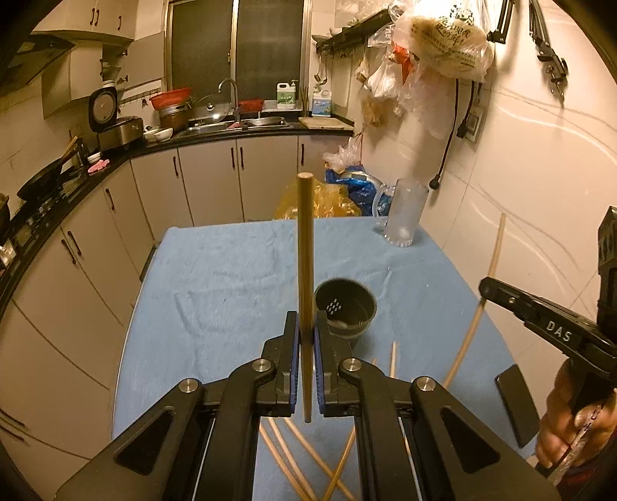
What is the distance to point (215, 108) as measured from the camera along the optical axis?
151.8 centimetres

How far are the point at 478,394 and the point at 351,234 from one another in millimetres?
454

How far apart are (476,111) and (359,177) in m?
0.586

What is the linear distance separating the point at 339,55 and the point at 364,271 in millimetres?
1596

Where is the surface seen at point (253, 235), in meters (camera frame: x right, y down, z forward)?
(-0.127, -0.051, 0.548)

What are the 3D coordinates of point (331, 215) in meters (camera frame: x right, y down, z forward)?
(0.081, -0.137, 0.776)

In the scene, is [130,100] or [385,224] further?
[130,100]

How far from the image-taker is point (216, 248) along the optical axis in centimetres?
50.5

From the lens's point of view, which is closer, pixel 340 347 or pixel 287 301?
pixel 340 347

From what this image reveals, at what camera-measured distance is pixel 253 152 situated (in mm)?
1296

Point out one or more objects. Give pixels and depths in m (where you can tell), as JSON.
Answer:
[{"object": "black perforated utensil cup", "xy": [346, 308], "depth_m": 0.334}, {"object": "clear glass mug", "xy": [405, 212]}, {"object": "wooden chopstick", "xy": [305, 269], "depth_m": 0.099}]

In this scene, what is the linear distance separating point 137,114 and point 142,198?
0.785m

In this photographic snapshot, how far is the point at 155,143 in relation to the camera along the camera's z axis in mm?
1147

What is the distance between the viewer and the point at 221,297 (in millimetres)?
407

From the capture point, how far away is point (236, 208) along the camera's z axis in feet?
5.002

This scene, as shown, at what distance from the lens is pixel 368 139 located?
3.762ft

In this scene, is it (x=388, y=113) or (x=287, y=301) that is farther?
(x=388, y=113)

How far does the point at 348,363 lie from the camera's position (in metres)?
0.078
